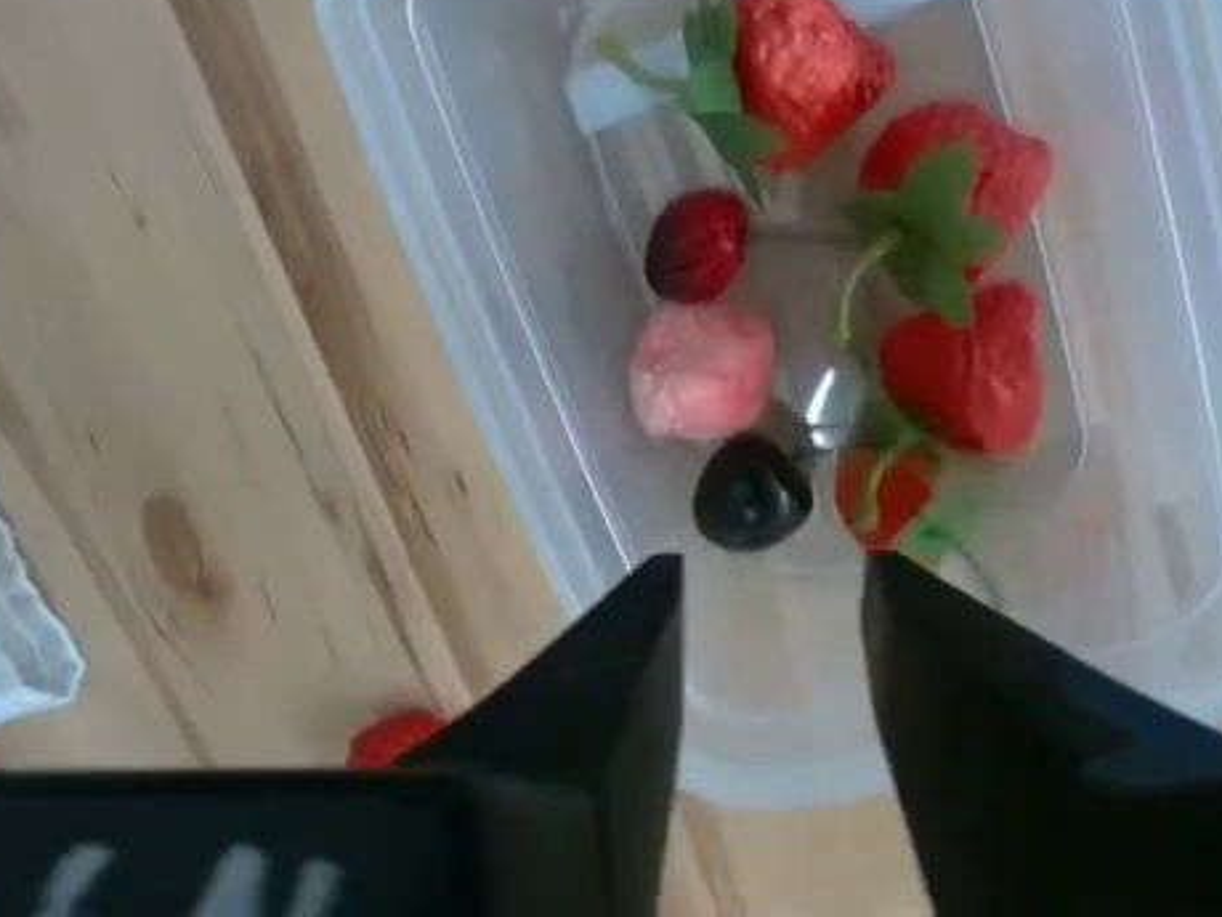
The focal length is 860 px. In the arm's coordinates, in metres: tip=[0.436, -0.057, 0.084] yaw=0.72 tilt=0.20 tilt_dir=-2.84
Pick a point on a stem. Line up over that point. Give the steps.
Stem: pixel (888, 240)
Spot straight below the gripper: (820, 429)
Offset right in the image ≈ 0.012 m
Offset up in the image ≈ 0.040 m
Image right, in the arm's axes = (cos(yaw), sin(yaw)) = (cos(0.72), sin(0.72)) = (0.752, 0.659)
Image up, in the arm's axes = (-sin(yaw), cos(yaw)) = (-0.659, 0.752)
Move = offset right · image right + offset up · image up = 0.012 · (0.752, 0.659) + 0.040 · (-0.659, 0.752) = (-0.017, 0.038) m
Target = tip + move = (0.436, -0.057) + (-0.017, 0.038) = (0.419, -0.019) m
Distance to move = √((-0.017)² + 0.038²) = 0.042 m
Lined up already (within 0.02 m)? 0.042 ≥ 0.02, so no
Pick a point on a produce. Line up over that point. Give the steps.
Produce: pixel (699, 373)
Spot straight below the gripper: (820, 429)
Offset right in the image ≈ -0.024 m
Offset up in the image ≈ 0.014 m
Image right, in the arm's axes = (cos(yaw), sin(yaw)) = (cos(0.72), sin(0.72)) = (0.752, 0.659)
Image up, in the arm's axes = (-sin(yaw), cos(yaw)) = (-0.659, 0.752)
Move = offset right · image right + offset up · image up = -0.024 · (0.752, 0.659) + 0.014 · (-0.659, 0.752) = (-0.027, -0.005) m
Target = tip + move = (0.436, -0.057) + (-0.027, -0.005) = (0.409, -0.062) m
Distance to move = √((-0.027)² + (-0.005)²) = 0.027 m
Lined up already (within 0.02 m)? 0.027 ≥ 0.02, so no
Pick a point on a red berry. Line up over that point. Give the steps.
Red berry: pixel (694, 256)
Spot straight below the gripper: (820, 429)
Offset right in the image ≈ -0.025 m
Offset up in the image ≈ 0.037 m
Image right, in the arm's axes = (cos(yaw), sin(yaw)) = (cos(0.72), sin(0.72)) = (0.752, 0.659)
Image up, in the arm's axes = (-sin(yaw), cos(yaw)) = (-0.659, 0.752)
Move = offset right · image right + offset up · image up = -0.025 · (0.752, 0.659) + 0.037 · (-0.659, 0.752) = (-0.043, 0.011) m
Target = tip + move = (0.436, -0.057) + (-0.043, 0.011) = (0.393, -0.046) m
Distance to move = √((-0.043)² + 0.011²) = 0.044 m
Lined up already (within 0.02 m)? 0.044 ≥ 0.02, so no
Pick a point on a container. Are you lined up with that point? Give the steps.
Container: pixel (1154, 546)
Spot straight below the gripper: (820, 429)
Offset right in the image ≈ 0.074 m
Offset up in the image ≈ -0.026 m
Image right, in the arm's axes = (cos(yaw), sin(yaw)) = (cos(0.72), sin(0.72)) = (0.752, 0.659)
Image up, in the arm's axes = (-sin(yaw), cos(yaw)) = (-0.659, 0.752)
Move = offset right · image right + offset up · image up = 0.074 · (0.752, 0.659) + (-0.026) · (-0.659, 0.752) = (0.073, 0.029) m
Target = tip + move = (0.436, -0.057) + (0.073, 0.029) = (0.509, -0.028) m
Distance to move = √(0.073² + 0.029²) = 0.079 m
Lined up (within 0.02 m)? 0.079 ≥ 0.02, so no
